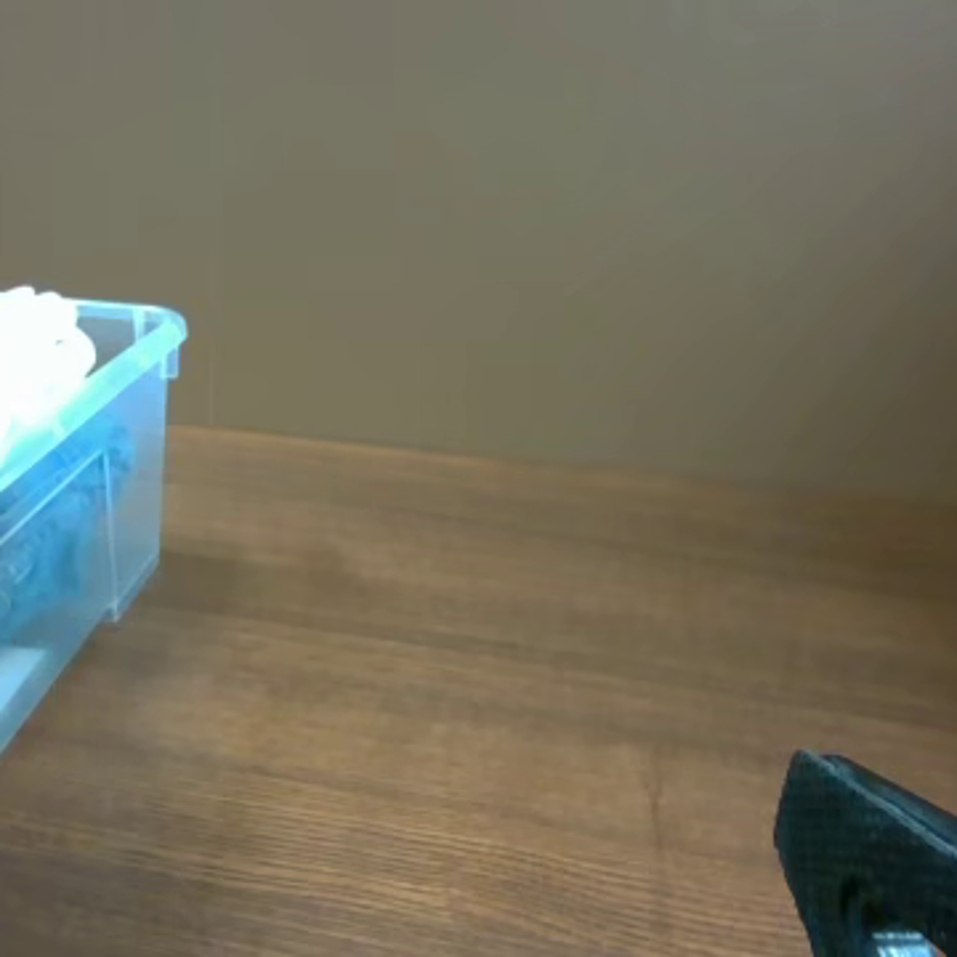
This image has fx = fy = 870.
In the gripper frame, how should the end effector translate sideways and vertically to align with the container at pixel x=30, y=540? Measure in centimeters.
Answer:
Go 13.9 centimeters left and 9.0 centimeters down.
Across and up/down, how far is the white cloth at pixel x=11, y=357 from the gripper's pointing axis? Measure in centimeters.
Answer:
Shift 17.6 centimeters left and 4.5 centimeters down.
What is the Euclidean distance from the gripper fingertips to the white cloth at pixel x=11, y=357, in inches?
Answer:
Looks like 14.3 inches.
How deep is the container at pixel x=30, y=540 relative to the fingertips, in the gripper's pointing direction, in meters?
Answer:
Still 0.220 meters.
